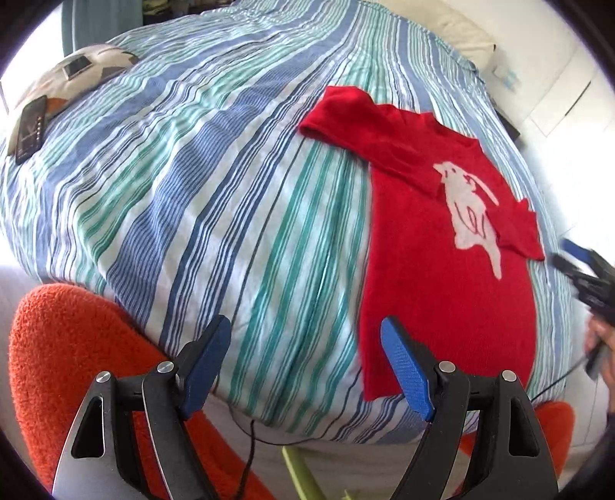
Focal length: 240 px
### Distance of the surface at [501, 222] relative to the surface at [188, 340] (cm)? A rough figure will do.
~47 cm

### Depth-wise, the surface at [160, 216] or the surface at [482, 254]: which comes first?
The surface at [160, 216]

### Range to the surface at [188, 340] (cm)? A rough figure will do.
~16 cm

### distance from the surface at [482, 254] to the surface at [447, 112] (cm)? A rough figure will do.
~44 cm

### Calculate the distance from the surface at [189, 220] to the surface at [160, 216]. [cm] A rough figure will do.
~3 cm

